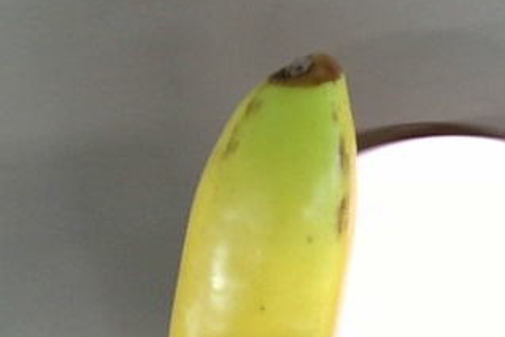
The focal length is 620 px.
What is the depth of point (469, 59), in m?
0.258
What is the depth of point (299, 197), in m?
0.123
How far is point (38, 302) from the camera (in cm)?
34.1
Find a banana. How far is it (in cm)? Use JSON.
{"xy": [270, 223], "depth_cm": 12.4}
